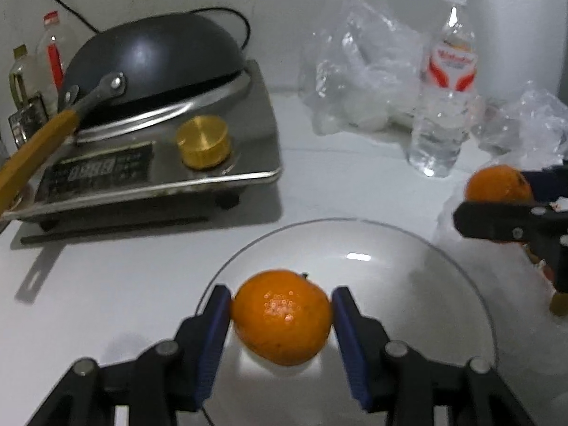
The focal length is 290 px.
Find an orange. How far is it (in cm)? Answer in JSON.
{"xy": [282, 316], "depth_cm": 10.2}
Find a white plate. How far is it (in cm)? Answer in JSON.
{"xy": [295, 424], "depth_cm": 12.3}
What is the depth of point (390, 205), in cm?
27.0
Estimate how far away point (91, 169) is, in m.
0.208
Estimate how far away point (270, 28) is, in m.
0.486
